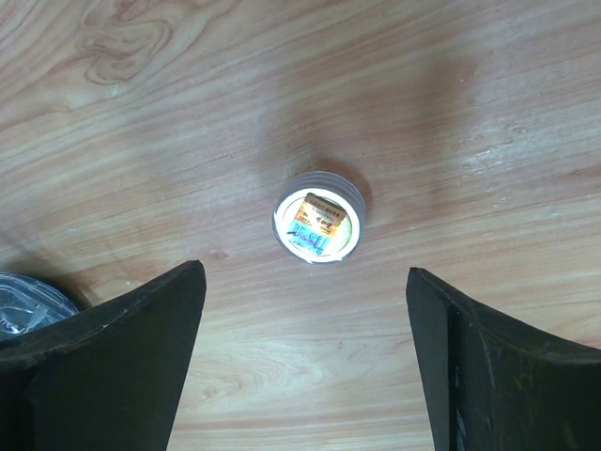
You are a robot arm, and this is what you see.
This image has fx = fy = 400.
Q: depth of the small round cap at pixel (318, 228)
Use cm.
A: 16.9 cm.
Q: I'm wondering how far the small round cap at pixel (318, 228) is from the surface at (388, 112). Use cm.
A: 5.4 cm.
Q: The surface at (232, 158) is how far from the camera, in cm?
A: 17.9 cm.
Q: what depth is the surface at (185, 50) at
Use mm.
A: 158 mm.
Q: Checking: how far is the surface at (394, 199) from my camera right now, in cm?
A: 17.3 cm.
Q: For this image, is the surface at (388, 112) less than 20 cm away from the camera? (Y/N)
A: Y.
